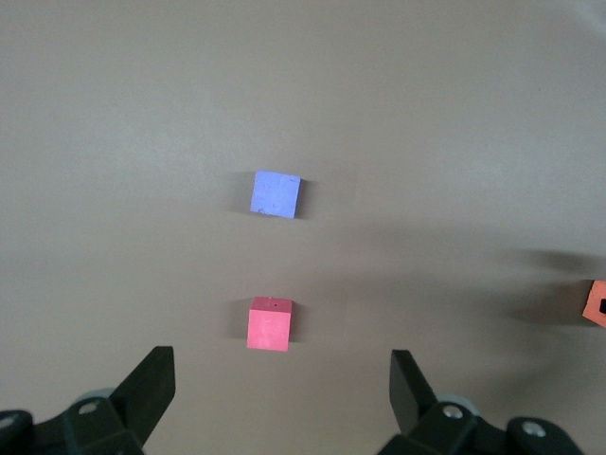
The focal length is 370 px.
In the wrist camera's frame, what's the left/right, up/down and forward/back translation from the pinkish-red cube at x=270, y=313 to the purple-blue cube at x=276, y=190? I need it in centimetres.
right 1.1 cm, up 17.4 cm and back 2.1 cm
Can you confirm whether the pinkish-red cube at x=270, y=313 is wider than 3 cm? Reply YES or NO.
YES
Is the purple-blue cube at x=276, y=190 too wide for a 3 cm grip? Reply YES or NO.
YES
